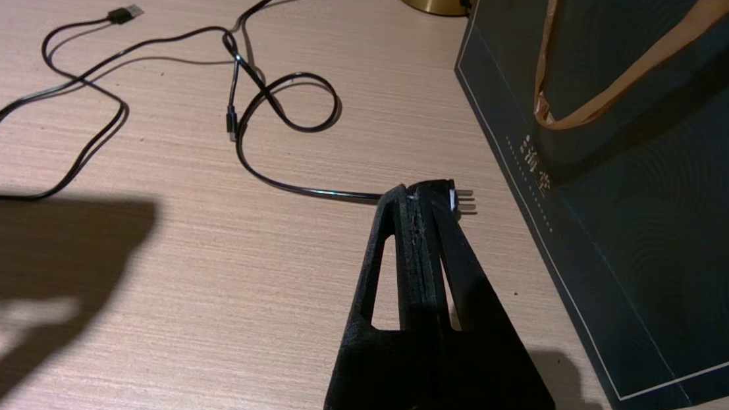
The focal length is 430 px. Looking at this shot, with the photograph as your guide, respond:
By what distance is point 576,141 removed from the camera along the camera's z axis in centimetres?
24.7

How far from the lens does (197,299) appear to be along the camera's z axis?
272 millimetres

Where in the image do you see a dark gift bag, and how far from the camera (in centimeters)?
(663, 193), 19.4 centimeters

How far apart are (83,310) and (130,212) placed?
0.073m

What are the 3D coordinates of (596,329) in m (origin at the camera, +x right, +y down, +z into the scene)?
(0.139, 0.075, 0.249)

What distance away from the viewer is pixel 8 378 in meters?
0.242

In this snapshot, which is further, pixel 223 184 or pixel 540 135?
pixel 223 184

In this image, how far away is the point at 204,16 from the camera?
43.9 cm

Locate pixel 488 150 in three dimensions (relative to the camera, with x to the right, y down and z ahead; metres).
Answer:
(0.103, -0.045, 0.353)

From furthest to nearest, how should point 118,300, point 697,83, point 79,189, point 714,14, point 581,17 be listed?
point 79,189, point 118,300, point 581,17, point 697,83, point 714,14

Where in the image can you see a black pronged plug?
[456, 200]

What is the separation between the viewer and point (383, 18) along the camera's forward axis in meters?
0.449

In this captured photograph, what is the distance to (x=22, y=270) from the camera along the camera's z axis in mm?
279

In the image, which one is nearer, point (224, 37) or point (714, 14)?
point (714, 14)

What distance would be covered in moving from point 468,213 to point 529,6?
14.5 cm

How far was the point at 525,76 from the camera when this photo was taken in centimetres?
28.7

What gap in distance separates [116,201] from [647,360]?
35.2 cm

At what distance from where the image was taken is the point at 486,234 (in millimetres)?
309

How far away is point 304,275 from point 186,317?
0.251 feet
